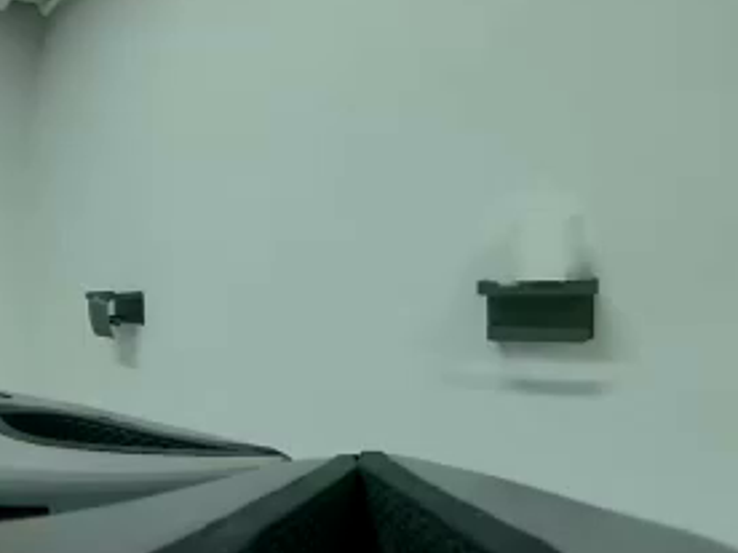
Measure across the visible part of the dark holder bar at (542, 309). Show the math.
True size: about 16.5 cm
Opposite edges: (487, 309), (592, 309)
Size in pixels = 592 - 487 = 105 px
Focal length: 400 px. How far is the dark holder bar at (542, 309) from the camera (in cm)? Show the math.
Depth = focal length * true size / size in pixels = 400 * 16.5 / 105 = 62.9 cm
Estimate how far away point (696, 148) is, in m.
0.499
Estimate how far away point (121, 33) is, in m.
1.258
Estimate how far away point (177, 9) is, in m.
1.092
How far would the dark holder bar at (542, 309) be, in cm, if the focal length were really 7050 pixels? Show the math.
Depth = focal length * true size / size in pixels = 7050 * 16.5 / 105 = 1107.9 cm
